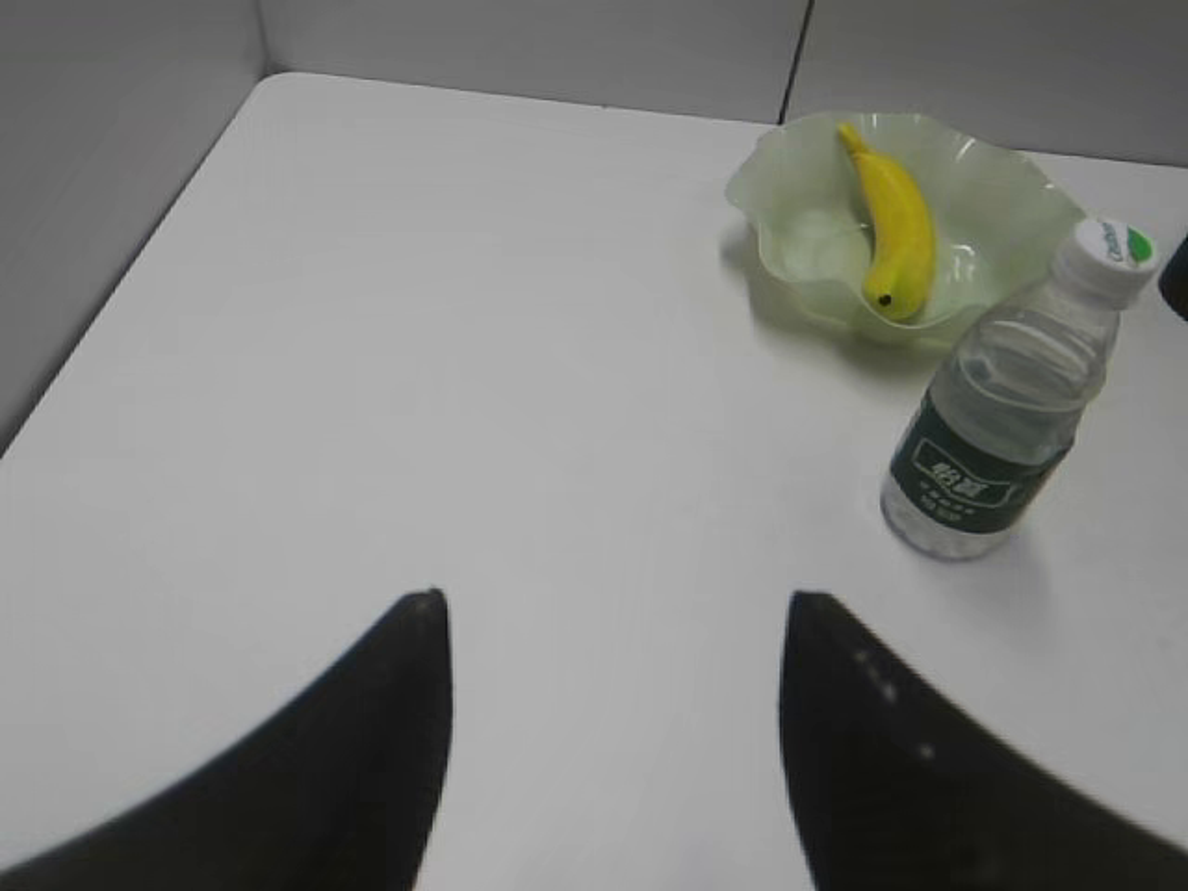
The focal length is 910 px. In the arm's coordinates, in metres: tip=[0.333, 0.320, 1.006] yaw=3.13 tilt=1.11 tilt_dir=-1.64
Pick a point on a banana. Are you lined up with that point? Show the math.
Banana: at (897, 286)
Spot straight below the gripper: below the picture
Offset right in the picture: about 0.175 m
Offset up in the picture: about 0.317 m
Picture right, in the arm's axes = (cos(yaw), sin(yaw)) = (cos(3.13), sin(3.13)) = (-1.000, 0.012)
Picture up, in the arm's axes = (-sin(yaw), cos(yaw)) = (-0.012, -1.000)
Move = offset right * picture right + offset up * picture up = 0.175 * (-1.000, 0.012) + 0.317 * (-0.012, -1.000) = (-0.179, -0.315) m
Target = tip + move = (0.333, 0.320) + (-0.179, -0.315) = (0.154, 0.005) m
Distance to move = sqrt((-0.179)^2 + (-0.315)^2) = 0.362 m
Lined up (within 0.02 m)? 0.362 >= 0.02, so no
